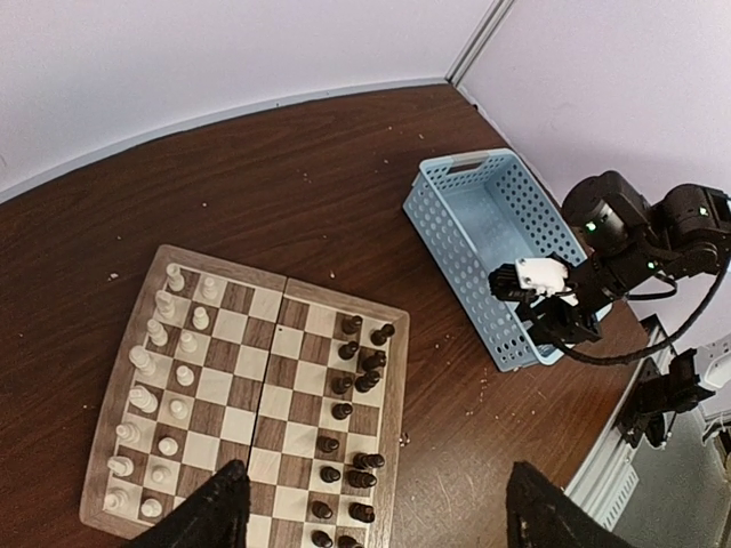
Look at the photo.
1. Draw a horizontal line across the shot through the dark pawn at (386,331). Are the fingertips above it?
No.
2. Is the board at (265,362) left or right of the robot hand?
Looks like left.
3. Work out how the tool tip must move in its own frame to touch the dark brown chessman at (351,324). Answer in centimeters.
It's 2.9 centimeters to the left, 10.9 centimeters down and 27.4 centimeters forward.
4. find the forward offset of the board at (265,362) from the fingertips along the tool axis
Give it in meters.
Estimated 0.227 meters.
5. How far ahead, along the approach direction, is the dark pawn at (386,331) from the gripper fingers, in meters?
That'd be 0.272 meters.
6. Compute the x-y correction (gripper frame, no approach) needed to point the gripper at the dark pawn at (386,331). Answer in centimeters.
To line the gripper up with the dark pawn at (386,331) in its own frame, it should move 0.7 centimeters to the right and 11.6 centimeters down.
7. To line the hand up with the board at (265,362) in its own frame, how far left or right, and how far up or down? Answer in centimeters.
The sideways and vertical offset from the gripper's axis to the board at (265,362) is 10.8 centimeters to the left and 12.5 centimeters down.
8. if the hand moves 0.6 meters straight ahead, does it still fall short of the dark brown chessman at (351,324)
No.
